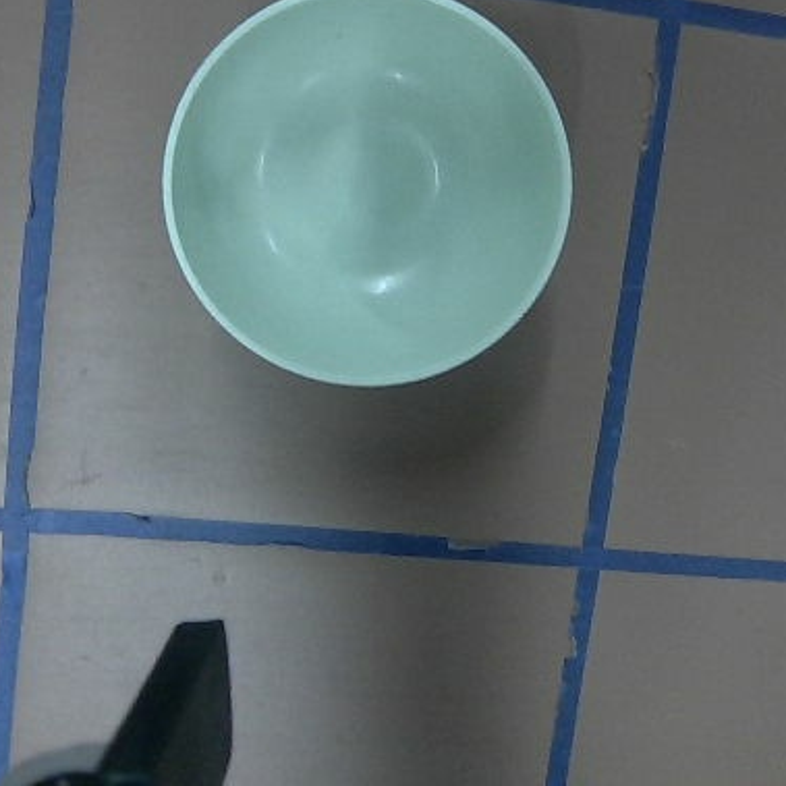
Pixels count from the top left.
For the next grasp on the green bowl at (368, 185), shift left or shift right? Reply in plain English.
Left!
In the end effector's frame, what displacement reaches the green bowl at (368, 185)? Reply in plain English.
It's 44 mm to the left, 74 mm up and 236 mm forward.
